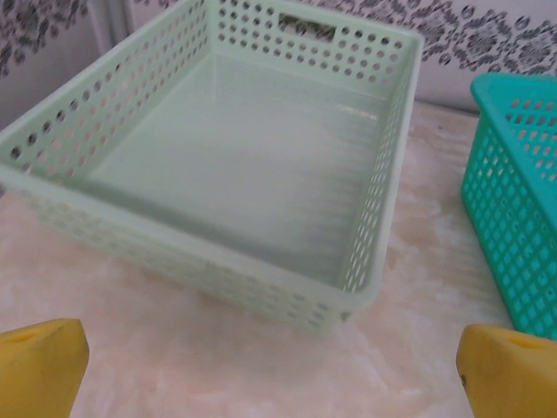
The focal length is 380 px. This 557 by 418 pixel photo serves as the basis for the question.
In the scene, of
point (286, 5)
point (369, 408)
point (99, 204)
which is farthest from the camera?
point (286, 5)

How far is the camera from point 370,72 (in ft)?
1.417

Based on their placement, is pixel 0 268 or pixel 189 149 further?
pixel 189 149

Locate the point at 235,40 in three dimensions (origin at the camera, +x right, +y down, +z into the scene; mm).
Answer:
(-53, -210, 461)

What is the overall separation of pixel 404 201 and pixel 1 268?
335mm

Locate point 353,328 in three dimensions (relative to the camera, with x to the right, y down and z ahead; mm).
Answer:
(54, 85, 270)

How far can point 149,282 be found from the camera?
27.4 cm

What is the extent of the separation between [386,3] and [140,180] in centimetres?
33.3

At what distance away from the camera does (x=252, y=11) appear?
428mm

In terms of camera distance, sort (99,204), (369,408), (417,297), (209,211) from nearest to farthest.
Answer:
1. (99,204)
2. (369,408)
3. (417,297)
4. (209,211)

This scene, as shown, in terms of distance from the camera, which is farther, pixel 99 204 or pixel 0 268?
pixel 0 268

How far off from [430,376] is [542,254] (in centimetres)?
10.7

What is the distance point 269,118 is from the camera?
1.328ft

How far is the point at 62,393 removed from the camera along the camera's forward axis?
0.278 ft

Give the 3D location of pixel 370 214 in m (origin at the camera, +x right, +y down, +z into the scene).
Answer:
(0.065, 0.004, 0.267)

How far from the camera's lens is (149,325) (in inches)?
9.99

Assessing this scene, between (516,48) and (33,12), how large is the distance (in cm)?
52.5

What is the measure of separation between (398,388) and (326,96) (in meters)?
0.316

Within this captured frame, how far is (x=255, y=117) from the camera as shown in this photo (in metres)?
0.402

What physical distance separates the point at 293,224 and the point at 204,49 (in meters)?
0.271

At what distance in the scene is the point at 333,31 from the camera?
1.369ft

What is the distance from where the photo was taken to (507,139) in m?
0.256

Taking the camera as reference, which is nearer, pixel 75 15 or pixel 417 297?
pixel 417 297
